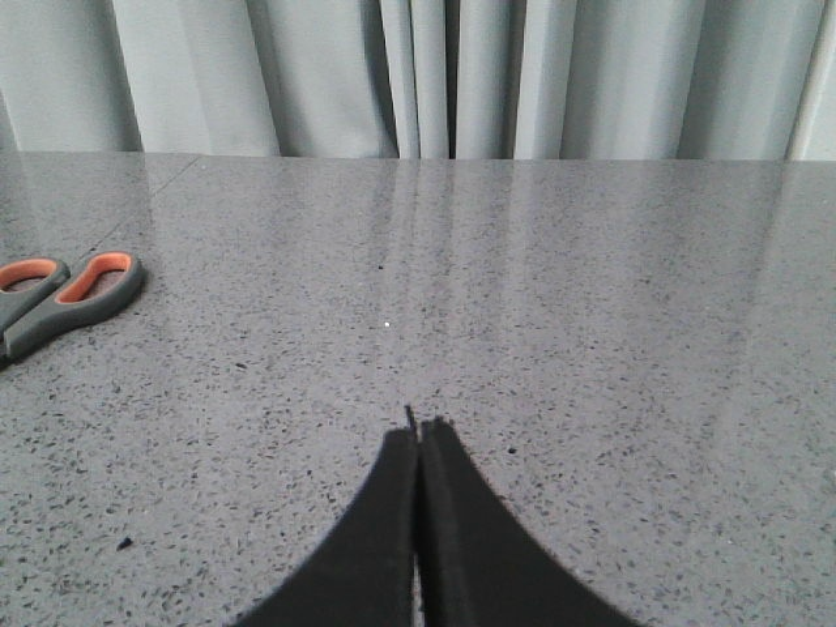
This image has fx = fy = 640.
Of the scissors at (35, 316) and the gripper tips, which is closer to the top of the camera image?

the scissors at (35, 316)

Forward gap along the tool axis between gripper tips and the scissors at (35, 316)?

185 millimeters

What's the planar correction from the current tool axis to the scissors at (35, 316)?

179 millimeters to the left, 43 millimeters down

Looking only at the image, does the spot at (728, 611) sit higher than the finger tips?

no

